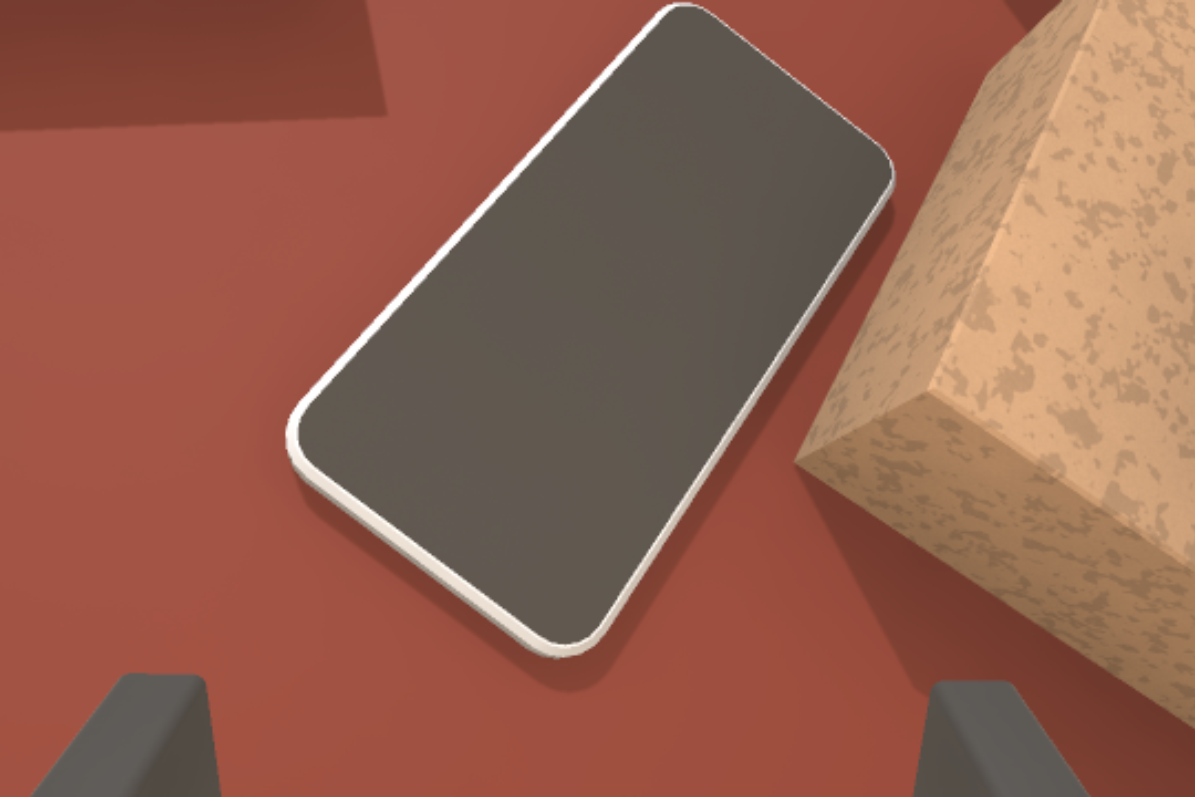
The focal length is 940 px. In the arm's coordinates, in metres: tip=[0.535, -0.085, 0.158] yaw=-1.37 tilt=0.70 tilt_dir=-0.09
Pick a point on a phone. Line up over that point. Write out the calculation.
Phone: pixel (596, 333)
Where the gripper would land if lowered vertically: (448, 737)
Gap right in the image ≈ 0.024 m
Gap up in the image ≈ 0.078 m
Image right, in the arm's axes = (cos(yaw), sin(yaw)) = (cos(-1.37), sin(-1.37)) = (0.199, -0.980)
Image up, in the arm's axes = (-sin(yaw), cos(yaw)) = (0.980, 0.199)
Move = gap right × image right + gap up × image up = 0.024 × (0.199, -0.980) + 0.078 × (0.980, 0.199) = (0.081, -0.008) m
Target = tip + move = (0.535, -0.085) + (0.081, -0.008) = (0.616, -0.093) m
Distance to move = √(0.081² + (-0.008)²) = 0.081 m
Lined up before the move (within 0.02 m)? 0.081 ≥ 0.02, so no
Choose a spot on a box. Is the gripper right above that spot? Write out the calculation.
Box: pixel (1103, 359)
Where the gripper would land if lowered vertically: (448, 737)
Gap right in the image ≈ 0.107 m
Gap up in the image ≈ 0.066 m
Image right, in the arm's axes = (cos(yaw), sin(yaw)) = (cos(-1.37), sin(-1.37)) = (0.199, -0.980)
Image up, in the arm's axes = (-sin(yaw), cos(yaw)) = (0.980, 0.199)
Move = gap right × image right + gap up × image up = 0.107 × (0.199, -0.980) + 0.066 × (0.980, 0.199) = (0.086, -0.092) m
Target = tip + move = (0.535, -0.085) + (0.086, -0.092) = (0.621, -0.177) m
Distance to move = √(0.086² + (-0.092)²) = 0.126 m
Lined up (within 0.02 m)? 0.126 ≥ 0.02, so no
